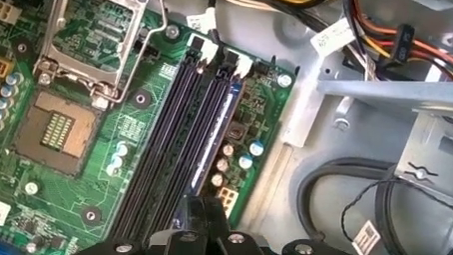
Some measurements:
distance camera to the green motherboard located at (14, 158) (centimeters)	23.1
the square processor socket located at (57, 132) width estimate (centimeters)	4.0
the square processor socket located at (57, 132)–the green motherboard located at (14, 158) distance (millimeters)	30
